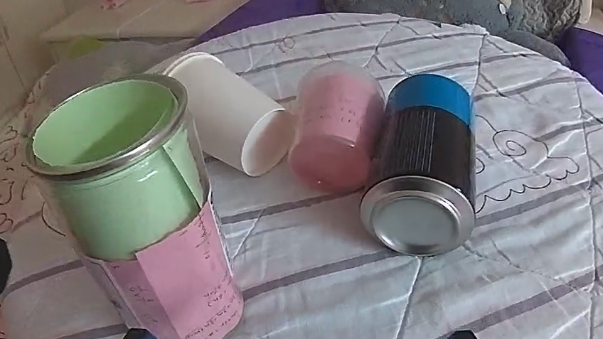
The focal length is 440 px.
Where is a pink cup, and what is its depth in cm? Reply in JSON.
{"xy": [340, 106], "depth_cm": 27.7}
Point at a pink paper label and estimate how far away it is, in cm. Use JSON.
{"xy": [178, 288], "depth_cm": 18.3}
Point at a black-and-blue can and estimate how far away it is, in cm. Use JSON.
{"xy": [419, 195], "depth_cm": 21.9}
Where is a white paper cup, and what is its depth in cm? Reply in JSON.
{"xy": [244, 128], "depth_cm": 28.2}
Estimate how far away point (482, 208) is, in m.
0.275
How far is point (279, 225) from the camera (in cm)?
28.4
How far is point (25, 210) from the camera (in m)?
0.323
